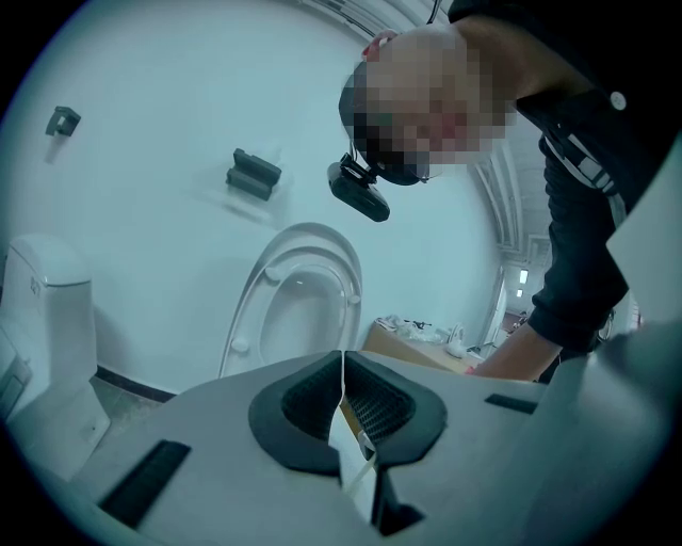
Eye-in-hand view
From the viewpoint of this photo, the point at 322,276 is 0.502 m away.
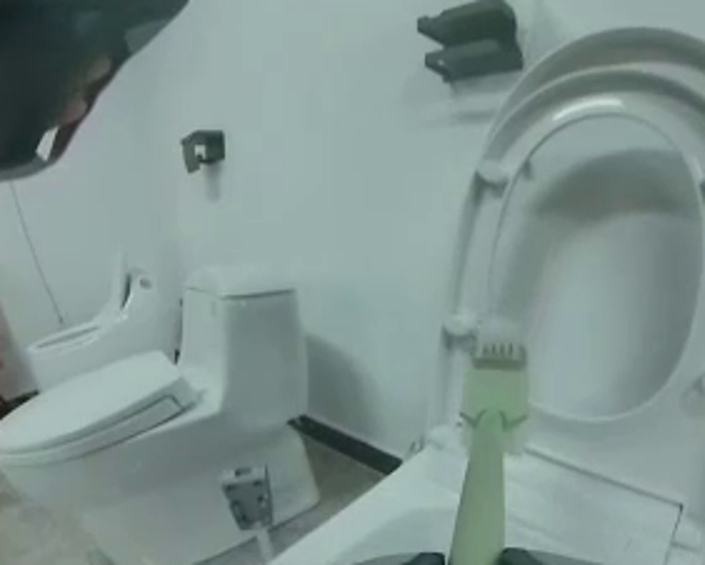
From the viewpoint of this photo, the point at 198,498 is 0.804 m away.
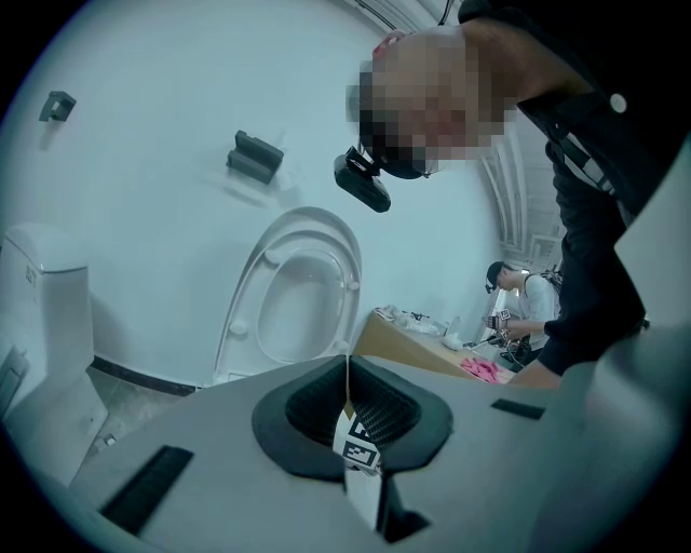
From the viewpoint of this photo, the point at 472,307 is 2.025 m away.
